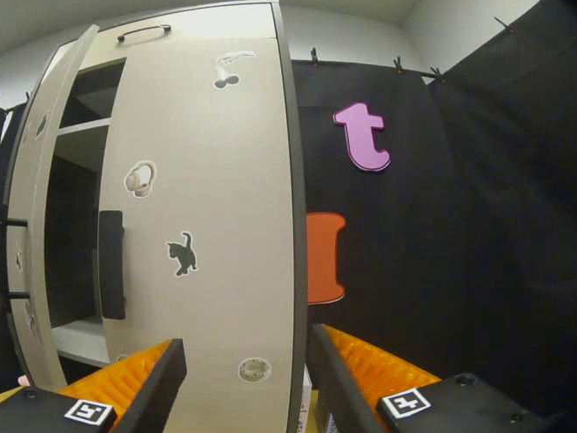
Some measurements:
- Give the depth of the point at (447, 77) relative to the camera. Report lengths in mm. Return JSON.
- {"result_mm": 868}
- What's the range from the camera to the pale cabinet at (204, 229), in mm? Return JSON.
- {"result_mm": 319}
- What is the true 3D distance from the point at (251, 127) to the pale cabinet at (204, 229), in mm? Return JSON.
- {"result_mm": 162}
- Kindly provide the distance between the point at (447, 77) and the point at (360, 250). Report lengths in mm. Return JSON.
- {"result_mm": 875}
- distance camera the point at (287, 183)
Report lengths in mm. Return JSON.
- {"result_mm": 342}
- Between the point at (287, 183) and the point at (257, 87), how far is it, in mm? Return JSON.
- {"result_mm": 167}
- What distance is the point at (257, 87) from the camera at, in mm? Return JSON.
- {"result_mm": 356}
